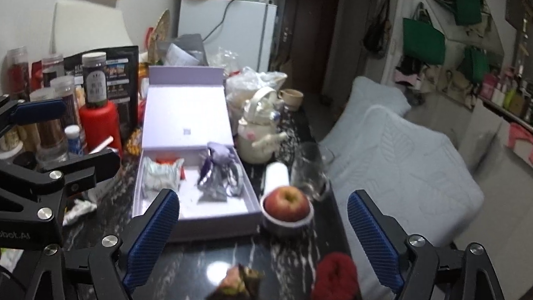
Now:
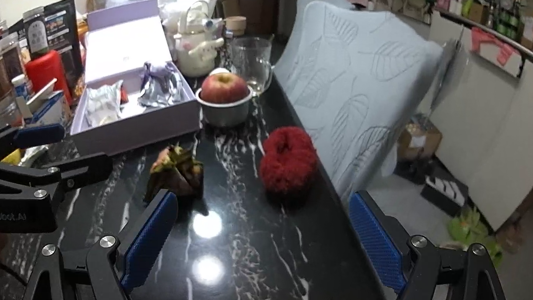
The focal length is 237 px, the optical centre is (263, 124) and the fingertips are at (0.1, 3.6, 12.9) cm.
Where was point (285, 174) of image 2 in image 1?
out of view
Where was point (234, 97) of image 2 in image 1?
[296, 217]
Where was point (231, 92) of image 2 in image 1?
[295, 214]
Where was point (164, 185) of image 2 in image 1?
[231, 298]
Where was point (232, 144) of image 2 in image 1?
[286, 255]
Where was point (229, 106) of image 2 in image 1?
[292, 226]
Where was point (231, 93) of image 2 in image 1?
[296, 215]
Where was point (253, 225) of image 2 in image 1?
out of view
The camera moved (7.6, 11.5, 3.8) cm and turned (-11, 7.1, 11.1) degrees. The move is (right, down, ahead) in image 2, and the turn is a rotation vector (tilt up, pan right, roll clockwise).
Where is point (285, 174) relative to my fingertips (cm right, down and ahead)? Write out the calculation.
In image 1: out of view, so can't triangulate
Depth by eye ≈ 26.0 cm
Right of the camera = (x - centre x) * depth / focal length = (285 - 263) * 26.0 / 237 = 2.4 cm
Down from the camera = (y - centre y) * depth / focal length = (174 - 124) * 26.0 / 237 = 5.5 cm
From the fingertips = (right, down, depth) - fingertips = (2.4, 5.5, 26.0) - (0.1, 3.6, 12.9) = (2.3, 1.9, 13.1) cm
If I closed now, would that point be between the fingertips? no
